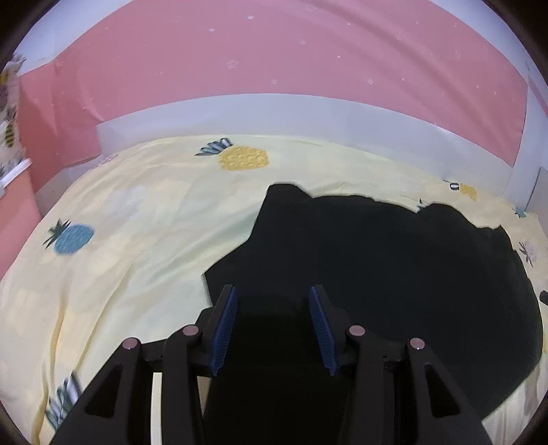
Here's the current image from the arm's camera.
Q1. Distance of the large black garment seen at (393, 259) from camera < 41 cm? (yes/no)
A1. yes

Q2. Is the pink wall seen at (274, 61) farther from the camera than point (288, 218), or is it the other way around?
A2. the pink wall seen at (274, 61)

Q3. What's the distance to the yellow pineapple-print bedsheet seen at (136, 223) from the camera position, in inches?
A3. 11.9 in

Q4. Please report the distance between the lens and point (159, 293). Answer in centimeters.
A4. 21.4 cm

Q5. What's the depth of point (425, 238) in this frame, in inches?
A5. 9.6 in

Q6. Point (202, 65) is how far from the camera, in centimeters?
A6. 40.7 cm

